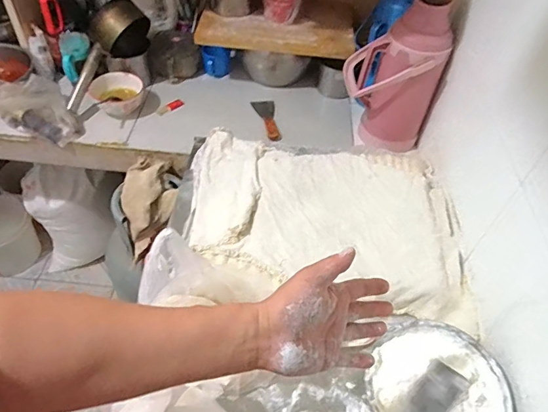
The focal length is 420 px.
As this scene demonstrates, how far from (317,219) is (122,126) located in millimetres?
628

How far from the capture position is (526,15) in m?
0.75

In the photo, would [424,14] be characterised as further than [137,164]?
No

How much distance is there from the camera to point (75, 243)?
1.62 m

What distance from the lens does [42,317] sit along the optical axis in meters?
0.32

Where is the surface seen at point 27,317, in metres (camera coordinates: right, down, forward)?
(-0.181, 0.082, 0.312)

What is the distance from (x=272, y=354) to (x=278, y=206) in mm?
523

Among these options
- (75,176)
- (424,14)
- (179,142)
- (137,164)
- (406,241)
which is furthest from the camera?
(75,176)

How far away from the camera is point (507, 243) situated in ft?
2.27

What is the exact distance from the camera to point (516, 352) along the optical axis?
2.128 feet

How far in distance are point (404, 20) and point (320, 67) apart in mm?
338

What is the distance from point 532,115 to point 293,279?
54.6cm

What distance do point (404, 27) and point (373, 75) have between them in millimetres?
132

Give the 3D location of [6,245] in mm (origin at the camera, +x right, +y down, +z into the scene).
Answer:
(-1014, 150, 1607)

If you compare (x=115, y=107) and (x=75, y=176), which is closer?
(x=115, y=107)

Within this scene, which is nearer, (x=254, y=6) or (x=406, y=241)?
(x=406, y=241)

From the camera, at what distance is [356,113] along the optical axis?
1.27 metres

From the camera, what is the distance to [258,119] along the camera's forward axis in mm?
1296

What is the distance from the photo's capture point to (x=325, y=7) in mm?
1275

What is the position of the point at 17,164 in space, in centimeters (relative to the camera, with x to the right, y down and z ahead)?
(-102.3, -16.6, 169.0)

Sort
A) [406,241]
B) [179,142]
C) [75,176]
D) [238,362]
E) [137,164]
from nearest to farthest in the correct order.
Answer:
[238,362]
[406,241]
[137,164]
[179,142]
[75,176]

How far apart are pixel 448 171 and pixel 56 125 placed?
3.146ft

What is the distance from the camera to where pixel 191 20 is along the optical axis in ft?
4.35
